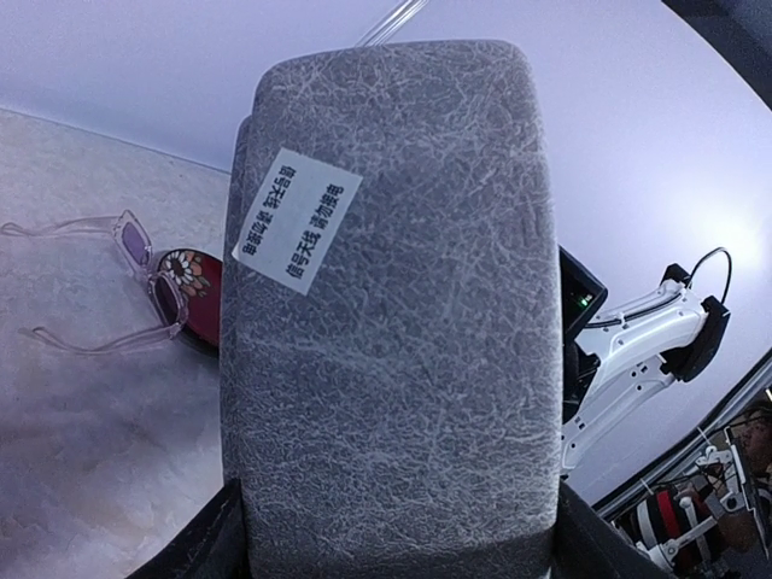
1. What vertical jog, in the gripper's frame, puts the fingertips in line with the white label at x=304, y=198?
up 6.8 cm
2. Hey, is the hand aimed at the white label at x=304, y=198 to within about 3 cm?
no
